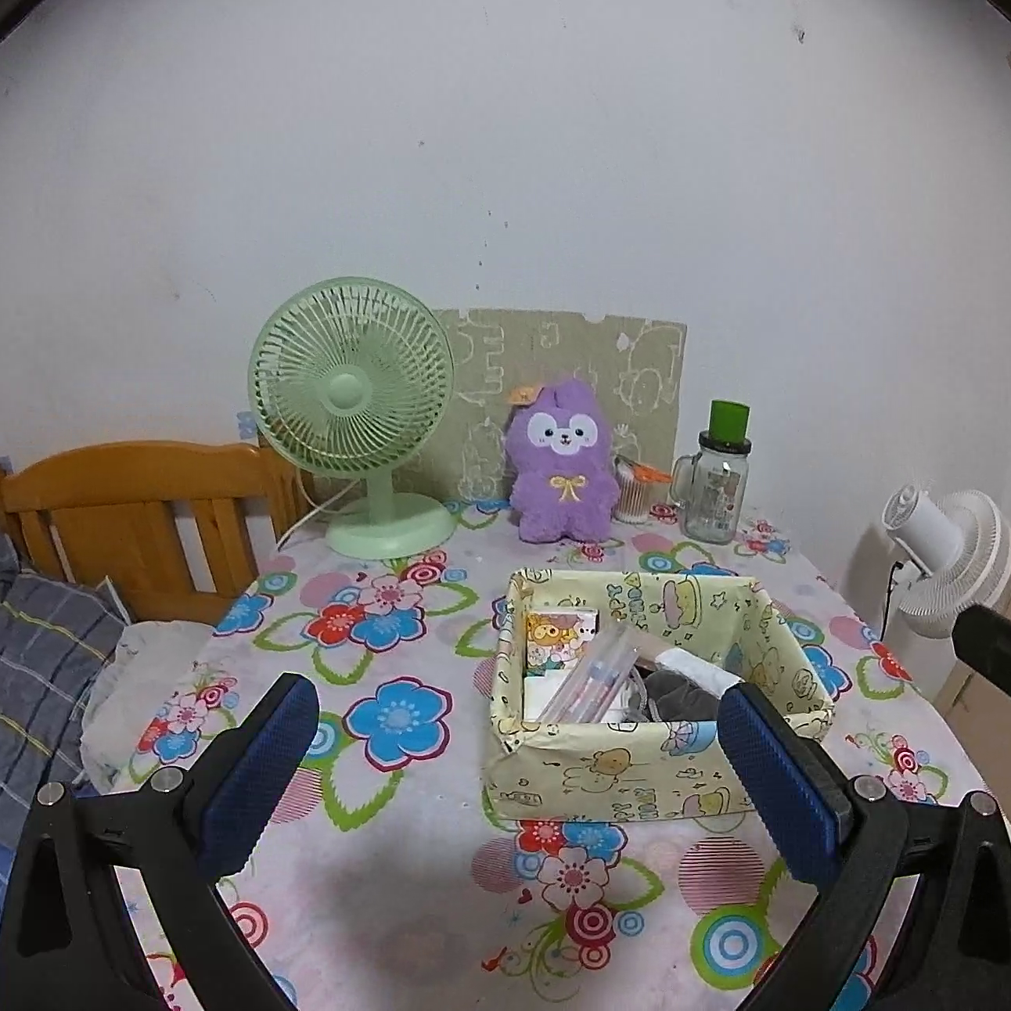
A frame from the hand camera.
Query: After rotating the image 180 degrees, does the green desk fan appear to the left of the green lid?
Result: no
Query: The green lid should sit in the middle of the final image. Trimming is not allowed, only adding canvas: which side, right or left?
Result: right
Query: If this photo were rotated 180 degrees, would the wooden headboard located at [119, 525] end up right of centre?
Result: yes
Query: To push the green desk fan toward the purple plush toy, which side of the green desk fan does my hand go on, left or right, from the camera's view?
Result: left
